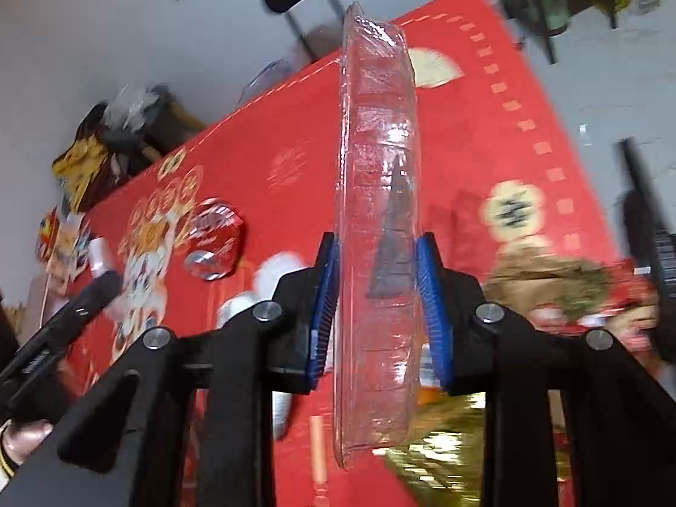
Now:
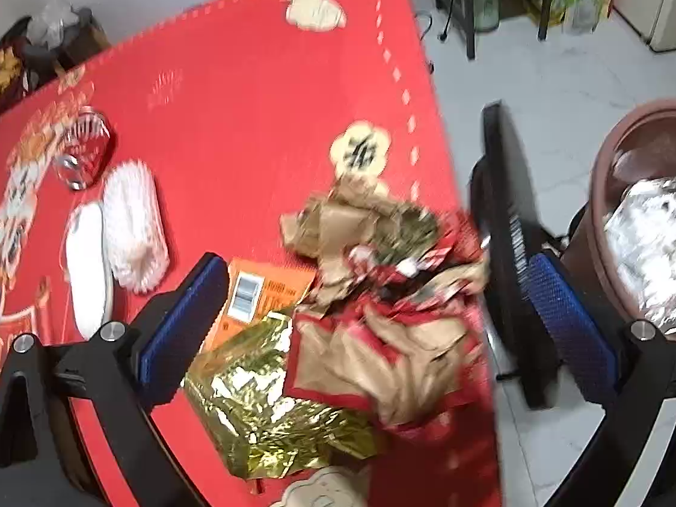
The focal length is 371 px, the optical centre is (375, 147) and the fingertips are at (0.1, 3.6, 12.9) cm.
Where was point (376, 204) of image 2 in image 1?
[554, 269]
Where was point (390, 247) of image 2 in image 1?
[574, 305]
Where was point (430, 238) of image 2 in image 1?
[606, 290]
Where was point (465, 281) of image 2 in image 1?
[640, 321]
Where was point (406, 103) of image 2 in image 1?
[543, 155]
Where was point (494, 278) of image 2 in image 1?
[662, 314]
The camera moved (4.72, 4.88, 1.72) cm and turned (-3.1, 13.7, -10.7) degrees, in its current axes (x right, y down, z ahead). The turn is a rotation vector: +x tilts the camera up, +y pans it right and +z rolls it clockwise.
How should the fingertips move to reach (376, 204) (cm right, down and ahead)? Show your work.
Same point in image 1: (554, 269)
Lens distortion: too large to triangulate
Estimated depth ≈ 21.9 cm
Right of the camera = (x − centre x) × depth / focal length = (376 − 375) × 21.9 / 371 = 0.1 cm
Down from the camera = (y − centre y) × depth / focal length = (204 − 147) × 21.9 / 371 = 3.4 cm
Offset = (right, down, depth) − fingertips = (0.1, 3.4, 21.9) − (0.1, 3.6, 12.9) = (0.0, -0.2, 9.0) cm
Between the fingers? no
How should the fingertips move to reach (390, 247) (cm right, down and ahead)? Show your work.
Same point in image 1: (574, 305)
Lens distortion: too large to triangulate
Estimated depth ≈ 20.4 cm
Right of the camera ≈ 0.8 cm
Down from the camera ≈ 5.7 cm
Offset = (right, down, depth) − fingertips = (0.8, 5.7, 20.4) − (0.1, 3.6, 12.9) = (0.7, 2.1, 7.5) cm
Between the fingers? no
